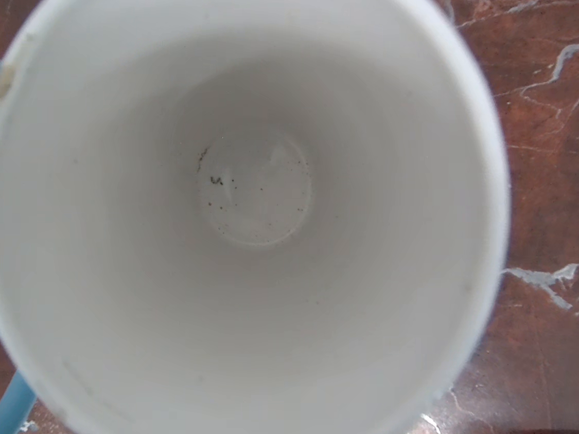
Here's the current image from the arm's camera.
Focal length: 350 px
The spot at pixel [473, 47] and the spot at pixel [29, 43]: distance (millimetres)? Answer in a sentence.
The direct distance between the spot at pixel [473, 47] and the spot at pixel [29, 43] works out to 167 mm.
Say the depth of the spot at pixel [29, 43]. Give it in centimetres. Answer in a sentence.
From the lens, the spot at pixel [29, 43] is about 5 cm away.
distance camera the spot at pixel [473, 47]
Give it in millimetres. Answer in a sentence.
The distance between the lens and the spot at pixel [473, 47] is 159 mm.
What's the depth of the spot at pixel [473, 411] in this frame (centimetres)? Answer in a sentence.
The spot at pixel [473, 411] appears at a camera distance of 18 cm.
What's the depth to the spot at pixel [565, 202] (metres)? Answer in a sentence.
Along the camera's viewing axis, the spot at pixel [565, 202] is 0.17 m out.
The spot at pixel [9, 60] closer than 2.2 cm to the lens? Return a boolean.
false
